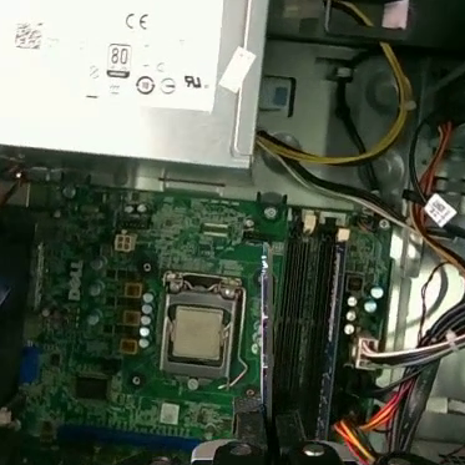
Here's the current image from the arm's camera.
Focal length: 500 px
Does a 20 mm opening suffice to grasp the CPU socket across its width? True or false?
false
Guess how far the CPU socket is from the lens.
approximately 316 mm
